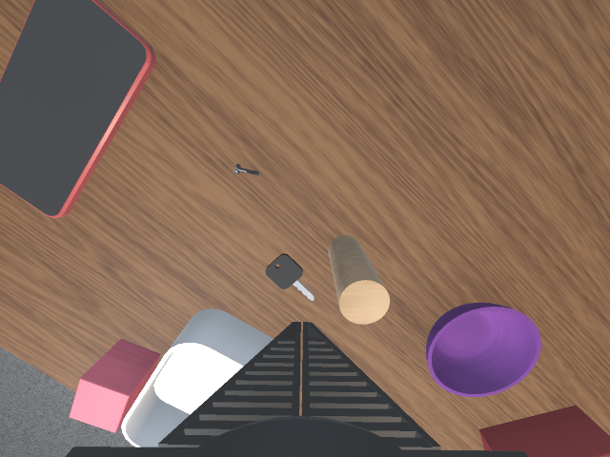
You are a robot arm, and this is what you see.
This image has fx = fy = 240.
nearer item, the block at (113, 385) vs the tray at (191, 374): The block.
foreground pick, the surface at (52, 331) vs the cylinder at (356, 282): The cylinder at (356, 282).
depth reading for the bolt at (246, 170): 0.179 metres.
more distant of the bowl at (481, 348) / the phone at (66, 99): The bowl.
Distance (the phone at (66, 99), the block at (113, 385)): 0.212 metres.
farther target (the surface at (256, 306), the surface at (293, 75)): The surface at (256, 306).
